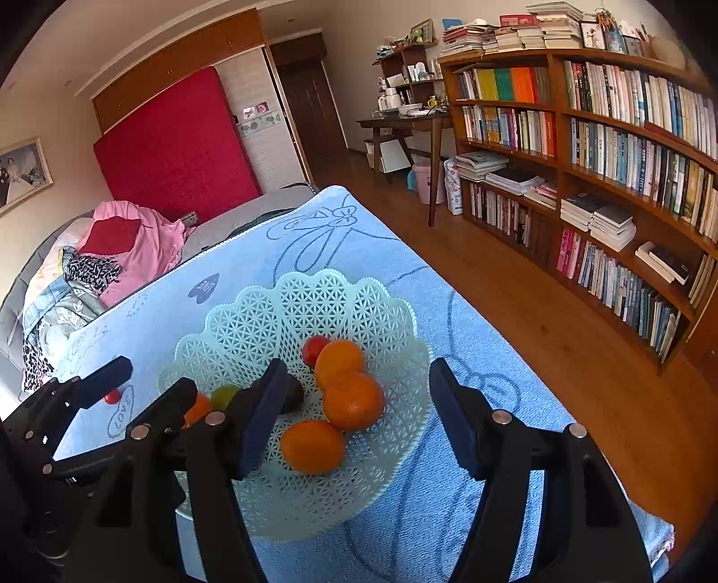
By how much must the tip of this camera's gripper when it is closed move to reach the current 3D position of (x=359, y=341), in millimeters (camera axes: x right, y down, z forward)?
(2, 1, 90)

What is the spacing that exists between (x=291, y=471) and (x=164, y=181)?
3357mm

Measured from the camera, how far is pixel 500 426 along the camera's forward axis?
0.068 meters

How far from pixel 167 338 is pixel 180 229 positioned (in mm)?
2011

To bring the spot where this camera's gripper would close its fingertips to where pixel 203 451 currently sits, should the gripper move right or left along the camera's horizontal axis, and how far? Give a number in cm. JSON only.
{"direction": "left", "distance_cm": 4.3}

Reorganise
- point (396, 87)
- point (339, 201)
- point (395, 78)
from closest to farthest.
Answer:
1. point (339, 201)
2. point (396, 87)
3. point (395, 78)

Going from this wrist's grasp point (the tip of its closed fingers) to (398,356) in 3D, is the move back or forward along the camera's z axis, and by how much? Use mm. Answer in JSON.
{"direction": "forward", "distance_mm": 52}

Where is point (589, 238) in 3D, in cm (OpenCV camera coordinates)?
(99.6, -23.8, 84.3)

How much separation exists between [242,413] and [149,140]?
3.505m

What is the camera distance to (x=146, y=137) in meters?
2.042

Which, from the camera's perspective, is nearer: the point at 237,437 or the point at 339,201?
the point at 237,437

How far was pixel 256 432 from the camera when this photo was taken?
78 millimetres

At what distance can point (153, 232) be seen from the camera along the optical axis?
1.581 metres

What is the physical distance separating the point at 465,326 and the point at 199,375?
240mm

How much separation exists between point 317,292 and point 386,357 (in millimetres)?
88

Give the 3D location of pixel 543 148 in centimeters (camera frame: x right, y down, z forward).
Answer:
(89.1, -69.1, 94.9)

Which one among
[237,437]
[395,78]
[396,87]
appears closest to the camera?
[237,437]

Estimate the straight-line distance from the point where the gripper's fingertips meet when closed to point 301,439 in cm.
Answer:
6.3

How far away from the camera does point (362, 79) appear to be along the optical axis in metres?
2.809

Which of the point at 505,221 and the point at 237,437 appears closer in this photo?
the point at 237,437

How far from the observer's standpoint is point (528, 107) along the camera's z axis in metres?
0.865

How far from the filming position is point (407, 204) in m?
2.203

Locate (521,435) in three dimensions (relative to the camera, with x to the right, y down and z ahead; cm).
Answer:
(4.9, 4.1, 6.2)

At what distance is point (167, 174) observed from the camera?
2351 millimetres

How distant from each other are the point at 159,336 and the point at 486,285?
1.310 metres

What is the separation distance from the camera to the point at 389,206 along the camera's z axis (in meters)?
2.250

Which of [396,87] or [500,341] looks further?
[396,87]
